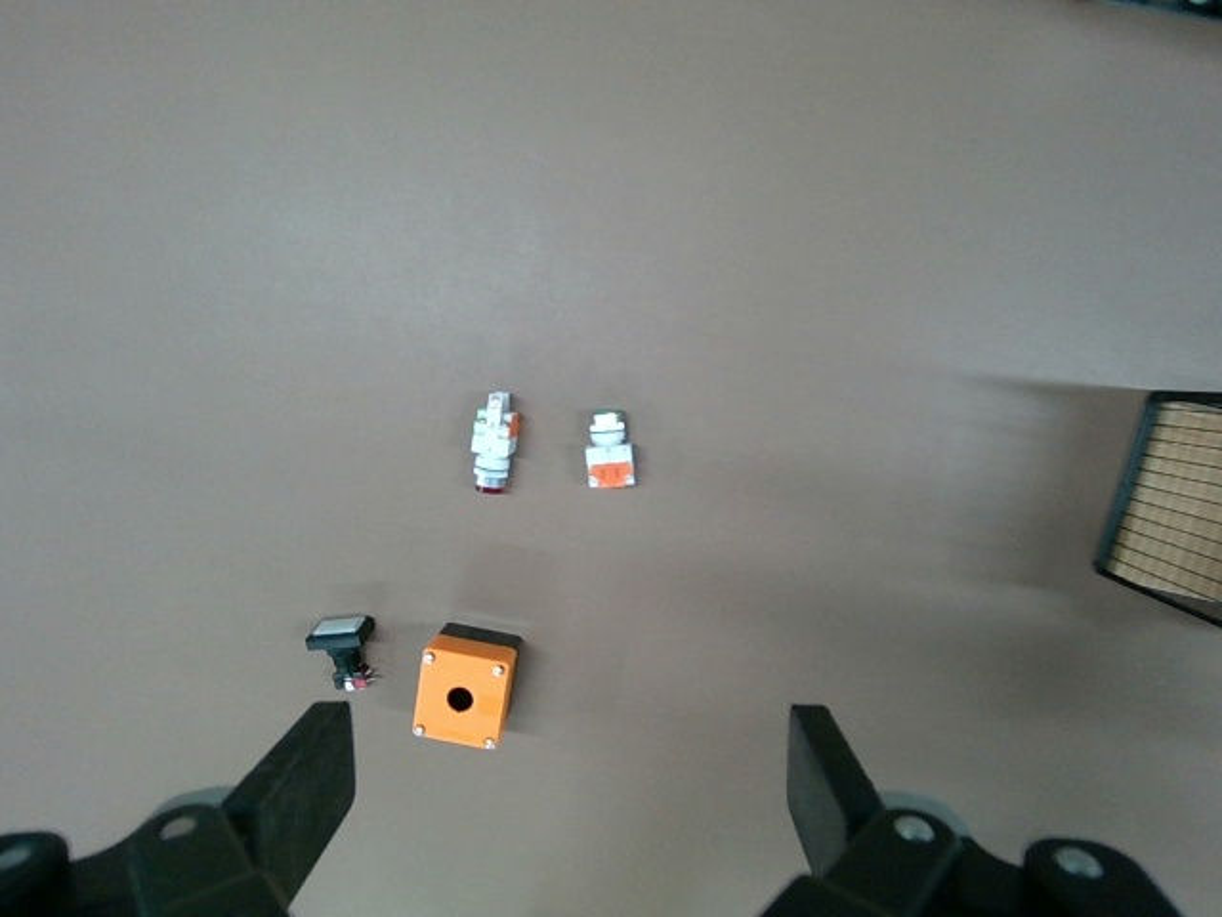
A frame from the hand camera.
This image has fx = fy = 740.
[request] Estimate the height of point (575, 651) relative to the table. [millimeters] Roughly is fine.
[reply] 0 mm
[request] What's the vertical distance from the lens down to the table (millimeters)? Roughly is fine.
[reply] 630 mm
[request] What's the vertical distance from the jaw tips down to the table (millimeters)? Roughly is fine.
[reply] 477 mm
